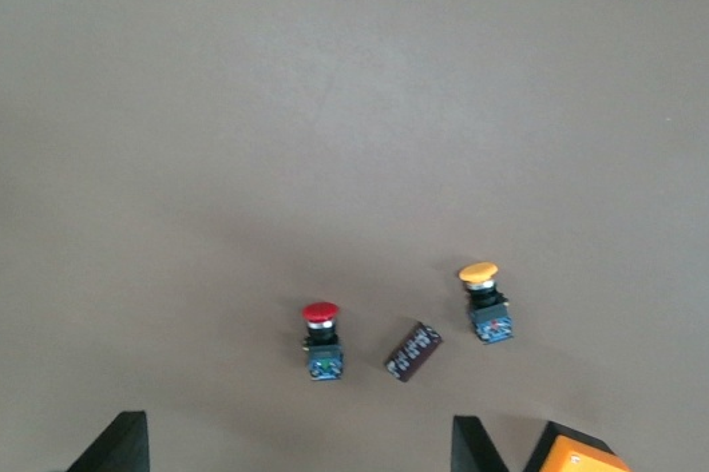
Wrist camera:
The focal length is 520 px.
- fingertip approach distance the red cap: 37.1 cm
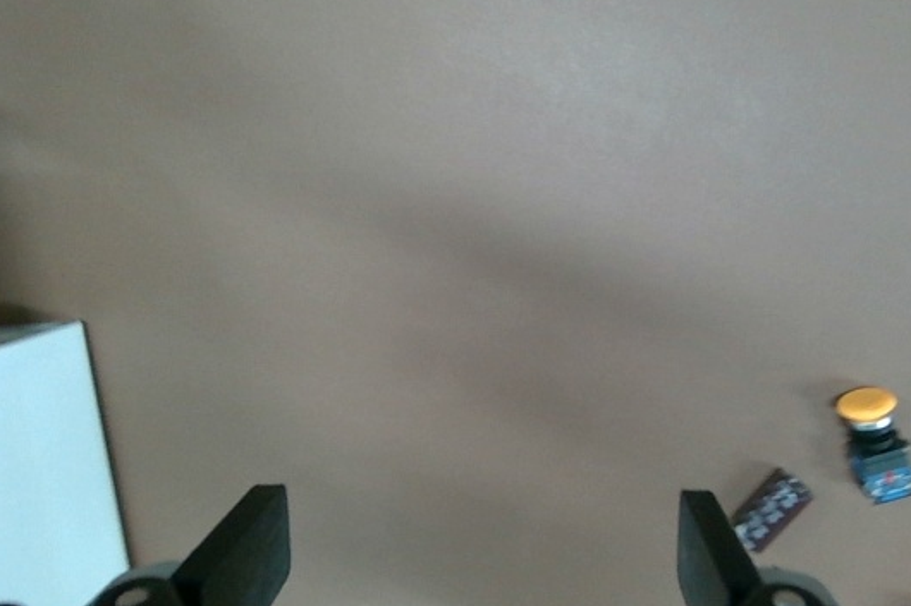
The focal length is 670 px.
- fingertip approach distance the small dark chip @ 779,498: 31.6 cm
